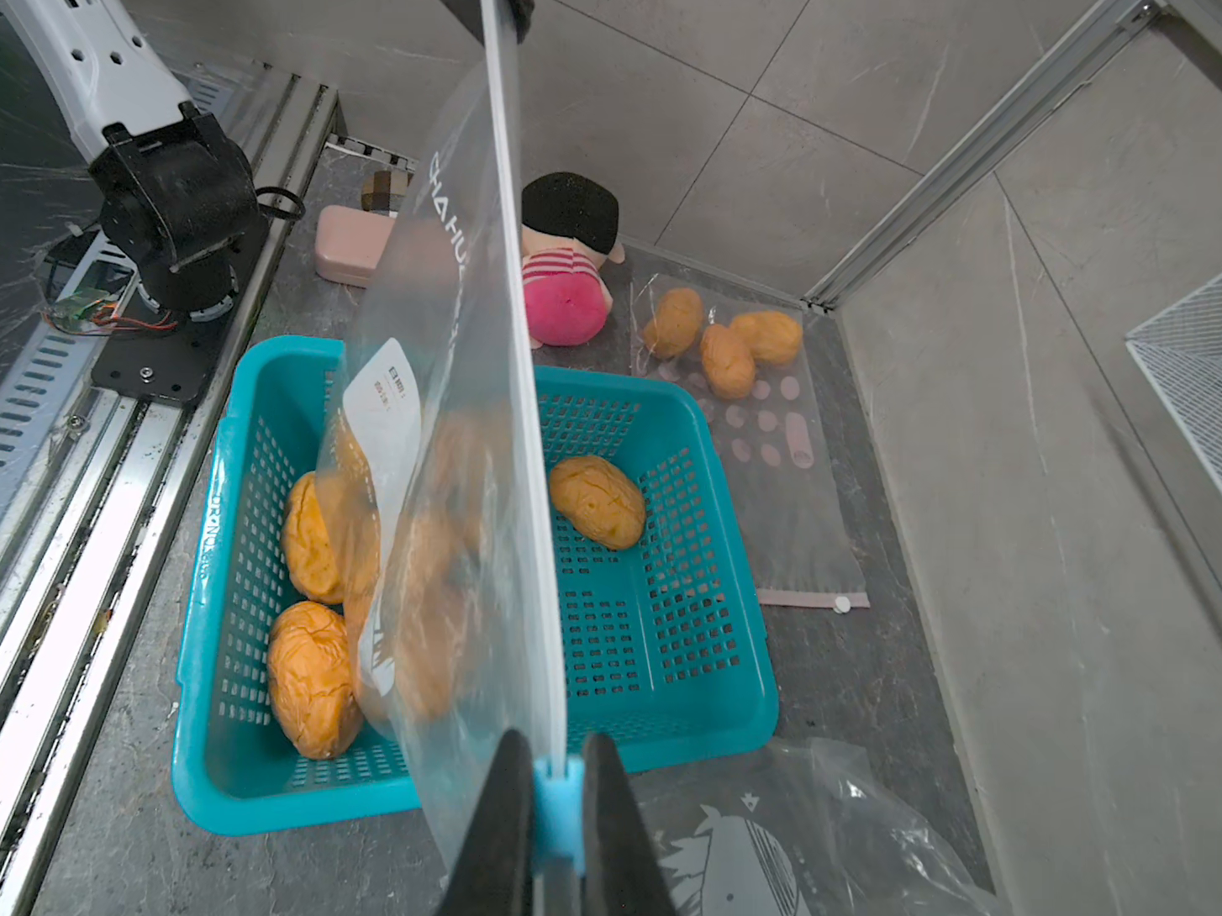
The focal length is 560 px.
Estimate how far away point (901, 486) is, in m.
0.699
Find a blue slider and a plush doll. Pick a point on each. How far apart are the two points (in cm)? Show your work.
Blue slider: at (560, 813), depth ≈ 7.4 cm
Plush doll: at (568, 280), depth ≈ 55.5 cm
Offset across the image ≈ 18.9 cm
Depth offset = 55.5 − 7.4 = 48.1 cm
Total distance = √(offset across the image² + depth offset²) = √(18.9² + 48.1²) = 51.7 cm
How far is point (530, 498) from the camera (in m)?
0.089
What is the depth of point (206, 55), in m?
0.604
